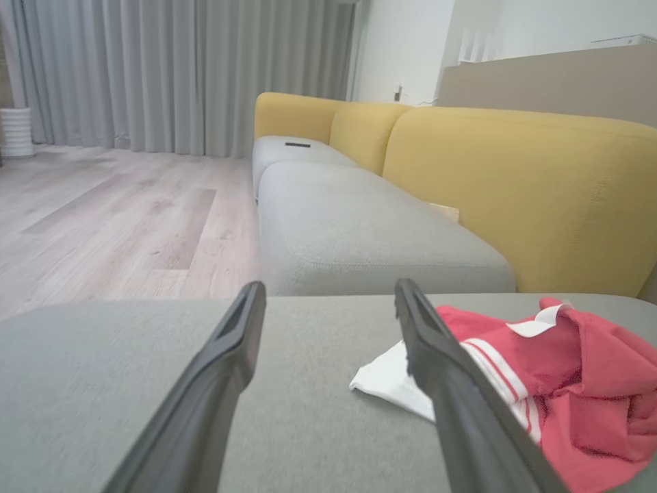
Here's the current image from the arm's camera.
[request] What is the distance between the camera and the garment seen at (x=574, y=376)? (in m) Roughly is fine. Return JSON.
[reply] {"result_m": 0.28}
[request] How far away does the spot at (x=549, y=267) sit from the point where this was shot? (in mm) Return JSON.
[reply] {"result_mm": 758}
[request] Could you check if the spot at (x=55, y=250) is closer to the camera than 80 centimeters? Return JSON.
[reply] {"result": false}
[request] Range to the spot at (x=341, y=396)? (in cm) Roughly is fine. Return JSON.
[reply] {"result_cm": 29}
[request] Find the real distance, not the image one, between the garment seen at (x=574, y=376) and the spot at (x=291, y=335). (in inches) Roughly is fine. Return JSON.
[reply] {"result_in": 11}
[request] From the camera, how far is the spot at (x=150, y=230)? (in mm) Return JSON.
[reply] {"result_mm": 1546}
